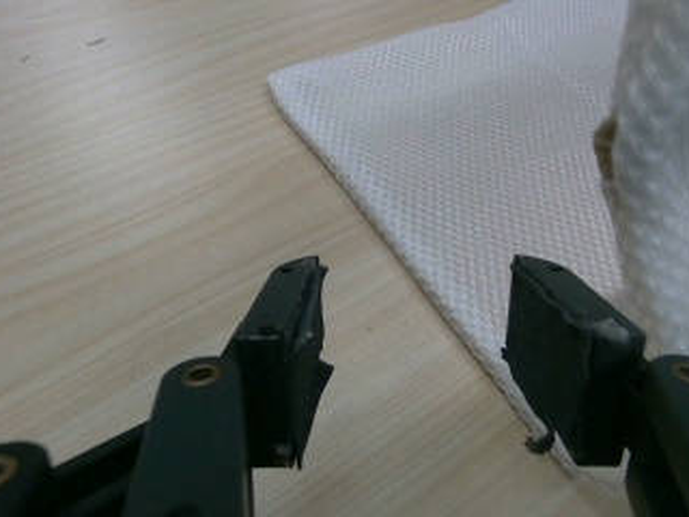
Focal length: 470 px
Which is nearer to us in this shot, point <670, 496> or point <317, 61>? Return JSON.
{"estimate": "point <670, 496>"}
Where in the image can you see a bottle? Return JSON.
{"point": null}
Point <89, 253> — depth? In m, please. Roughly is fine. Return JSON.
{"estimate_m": 0.17}
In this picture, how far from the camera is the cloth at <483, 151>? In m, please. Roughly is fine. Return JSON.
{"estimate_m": 0.21}
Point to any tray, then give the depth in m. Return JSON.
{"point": null, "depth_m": null}
